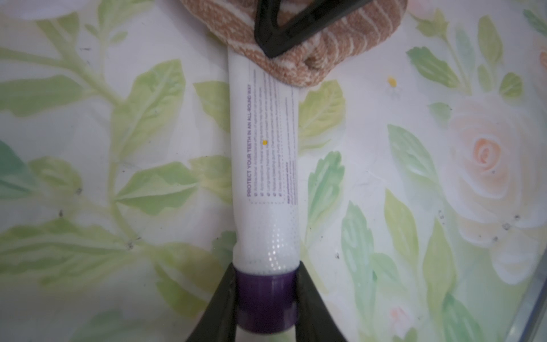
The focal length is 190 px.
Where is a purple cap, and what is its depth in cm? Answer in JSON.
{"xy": [266, 314], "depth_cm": 7.5}
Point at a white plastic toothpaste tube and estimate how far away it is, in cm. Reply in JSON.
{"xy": [263, 99], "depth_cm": 10.5}
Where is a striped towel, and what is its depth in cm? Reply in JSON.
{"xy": [365, 27], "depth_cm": 10.8}
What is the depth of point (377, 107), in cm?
13.5
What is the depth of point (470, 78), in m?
0.162
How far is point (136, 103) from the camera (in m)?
0.100
